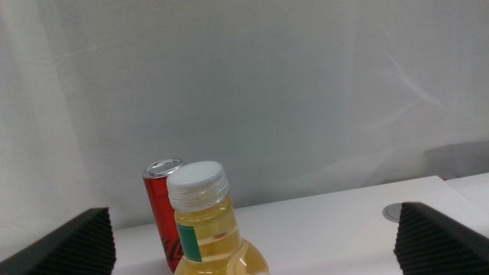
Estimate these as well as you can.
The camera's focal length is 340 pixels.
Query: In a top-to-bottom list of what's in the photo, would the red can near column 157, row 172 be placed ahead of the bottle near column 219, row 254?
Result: yes
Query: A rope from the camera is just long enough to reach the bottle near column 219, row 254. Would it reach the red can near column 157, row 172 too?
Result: no
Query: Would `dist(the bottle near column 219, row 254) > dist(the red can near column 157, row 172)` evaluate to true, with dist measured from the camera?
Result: no
